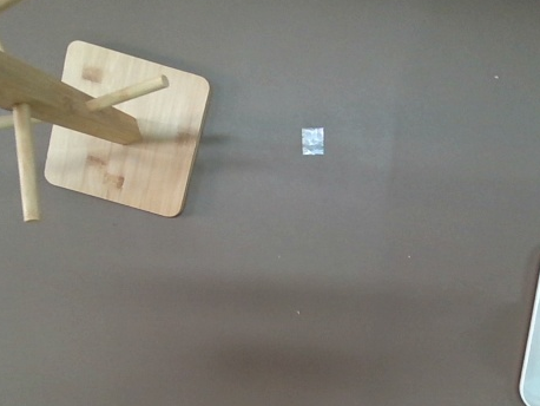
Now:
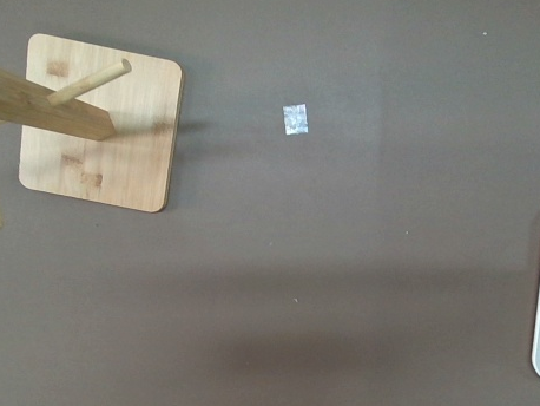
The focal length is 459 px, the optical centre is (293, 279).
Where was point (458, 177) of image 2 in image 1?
[461, 208]
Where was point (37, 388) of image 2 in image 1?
[39, 377]
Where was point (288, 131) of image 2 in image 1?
[304, 151]
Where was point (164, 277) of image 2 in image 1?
[174, 280]
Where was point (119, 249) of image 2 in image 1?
[133, 249]
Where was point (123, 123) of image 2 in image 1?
[149, 130]
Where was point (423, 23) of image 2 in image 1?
[440, 62]
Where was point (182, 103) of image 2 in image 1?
[206, 116]
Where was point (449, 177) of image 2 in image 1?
[453, 208]
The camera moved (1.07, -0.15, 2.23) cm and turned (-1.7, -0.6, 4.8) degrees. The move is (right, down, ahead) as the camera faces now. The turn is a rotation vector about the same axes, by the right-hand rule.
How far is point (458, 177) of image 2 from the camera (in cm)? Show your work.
Same point in image 1: (461, 208)
Lens distortion: small
With the camera's turn undone = (461, 208) rotated by (1.7, 0.6, -4.8) degrees = (460, 180)
Shift in y = 180 − 177 = 3 px, too small to triangulate
Estimated depth ≈ 50.3 cm
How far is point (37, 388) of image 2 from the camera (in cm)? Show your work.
Same point in image 1: (39, 377)
Lens distortion: small
With the camera's turn undone = (39, 377) rotated by (1.7, 0.6, -4.8) degrees = (55, 383)
Shift in x = 55 − 37 = 18 px
Pixels from centre = 55 − 293 = -238 px
Depth = (focal length × move right − pixels from centre × move ahead) / shift = (459 × 1.07 − (-238) × 2.23) / 18 = (491.13 − (-530.74)) / 18 = 1021.87 / 18 = 56.8 cm
